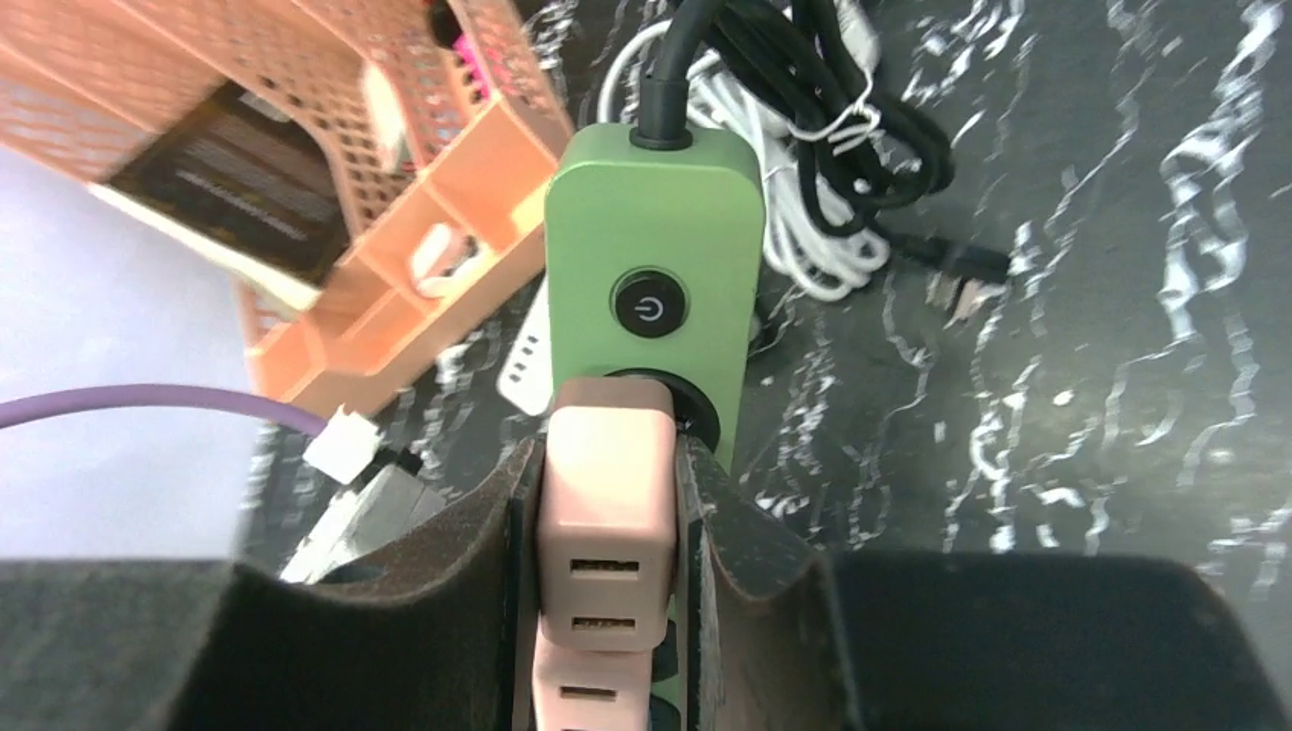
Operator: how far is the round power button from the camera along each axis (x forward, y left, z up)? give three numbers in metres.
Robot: 0.141, 0.000, 0.017
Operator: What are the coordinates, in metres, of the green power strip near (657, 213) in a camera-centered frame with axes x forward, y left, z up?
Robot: 0.134, -0.002, 0.032
